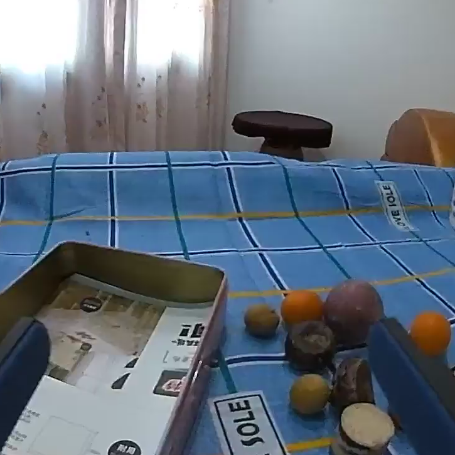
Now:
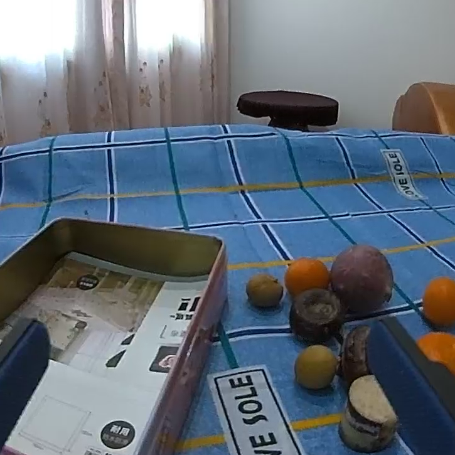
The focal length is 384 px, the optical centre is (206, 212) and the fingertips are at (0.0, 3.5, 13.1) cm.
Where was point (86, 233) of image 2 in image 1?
[89, 256]
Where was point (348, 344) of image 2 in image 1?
[340, 373]
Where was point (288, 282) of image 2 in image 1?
[284, 312]
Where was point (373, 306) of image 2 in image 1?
[364, 337]
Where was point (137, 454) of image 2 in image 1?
out of view
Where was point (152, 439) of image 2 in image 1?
out of view
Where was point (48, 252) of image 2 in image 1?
[52, 273]
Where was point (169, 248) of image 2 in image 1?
[170, 274]
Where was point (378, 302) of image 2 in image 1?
[369, 333]
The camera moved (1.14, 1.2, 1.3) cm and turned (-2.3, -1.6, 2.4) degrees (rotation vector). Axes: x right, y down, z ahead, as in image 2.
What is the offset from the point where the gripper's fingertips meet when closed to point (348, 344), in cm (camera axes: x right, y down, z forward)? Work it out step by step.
In image 1: (340, 373)
Lens distortion: too large to triangulate
Depth by eye ≈ 20.0 cm
Right of the camera ≈ 8.1 cm
Down from the camera ≈ 7.6 cm
Offset = (right, down, depth) − fingertips = (8.1, 7.6, 20.0) − (0.0, 3.5, 13.1) = (8.1, 4.1, 6.9) cm
Between the fingers? no
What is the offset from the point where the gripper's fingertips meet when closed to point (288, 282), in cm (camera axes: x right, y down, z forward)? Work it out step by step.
In image 1: (284, 312)
Lens distortion: too large to triangulate
Depth by eye ≈ 27.5 cm
Right of the camera ≈ 6.0 cm
Down from the camera ≈ 5.2 cm
Offset = (right, down, depth) − fingertips = (6.0, 5.2, 27.5) − (0.0, 3.5, 13.1) = (6.0, 1.7, 14.4) cm
Between the fingers? no
